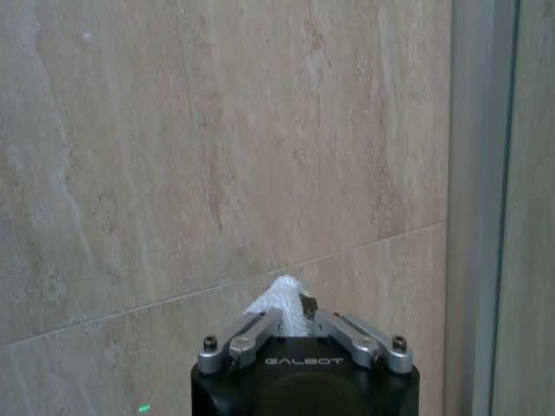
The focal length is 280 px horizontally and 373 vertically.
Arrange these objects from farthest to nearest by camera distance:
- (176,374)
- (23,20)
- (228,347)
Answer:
(176,374) > (23,20) > (228,347)

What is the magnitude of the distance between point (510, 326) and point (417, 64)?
290 millimetres

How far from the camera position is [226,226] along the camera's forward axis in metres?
0.248

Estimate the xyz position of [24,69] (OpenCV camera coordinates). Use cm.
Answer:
(-17.9, -7.5, 19.6)

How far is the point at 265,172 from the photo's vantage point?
0.249 metres

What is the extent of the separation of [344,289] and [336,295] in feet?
0.034

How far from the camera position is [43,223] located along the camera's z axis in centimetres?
21.6

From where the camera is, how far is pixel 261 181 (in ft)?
0.818

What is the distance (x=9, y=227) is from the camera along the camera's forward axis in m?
0.212

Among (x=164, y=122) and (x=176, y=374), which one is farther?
(x=176, y=374)

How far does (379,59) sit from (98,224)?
263mm

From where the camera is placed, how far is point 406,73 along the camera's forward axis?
26.5cm

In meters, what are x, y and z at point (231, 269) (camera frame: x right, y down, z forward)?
(-0.044, 0.039, 0.256)

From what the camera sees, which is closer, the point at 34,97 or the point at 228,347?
the point at 228,347

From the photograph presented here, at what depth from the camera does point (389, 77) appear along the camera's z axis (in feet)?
0.859

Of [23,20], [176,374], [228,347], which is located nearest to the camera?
[228,347]

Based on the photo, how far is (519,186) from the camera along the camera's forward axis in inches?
12.61

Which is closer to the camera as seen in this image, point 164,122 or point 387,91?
point 164,122

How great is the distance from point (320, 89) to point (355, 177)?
0.070m

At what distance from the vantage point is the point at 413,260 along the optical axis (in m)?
0.302

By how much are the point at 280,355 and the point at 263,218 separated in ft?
0.433

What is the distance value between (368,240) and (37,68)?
291 mm

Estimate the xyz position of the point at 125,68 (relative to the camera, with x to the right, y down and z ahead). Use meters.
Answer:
(-0.115, -0.081, 0.208)
